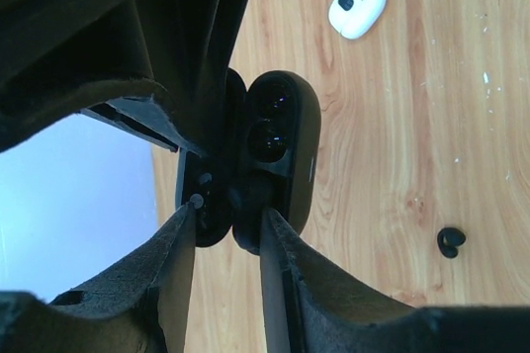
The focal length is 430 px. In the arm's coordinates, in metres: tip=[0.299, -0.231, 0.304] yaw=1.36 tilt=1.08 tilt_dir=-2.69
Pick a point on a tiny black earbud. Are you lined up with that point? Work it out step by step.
Tiny black earbud: pixel (452, 237)
Spot straight below the gripper: (227, 213)
Offset right in the image ≈ -0.029 m, ignoring height (the point only appears right of the landing spot because of the viewpoint)
Offset up in the image ≈ -0.070 m
Image right, in the arm's axes = (cos(yaw), sin(yaw)) = (cos(1.36), sin(1.36)) = (0.209, 0.978)
Image up, in the arm's axes = (-sin(yaw), cos(yaw)) = (-0.978, 0.209)
Move = offset right × image right + offset up × image up = -0.029 × (0.209, 0.978) + (-0.070) × (-0.978, 0.209) = (0.062, -0.043) m
New position = tip + move = (0.299, -0.231) + (0.062, -0.043) = (0.361, -0.274) m
Distance to move = √(0.062² + (-0.043)²) = 0.075 m
Lined up (within 0.02 m)? 0.075 ≥ 0.02, so no
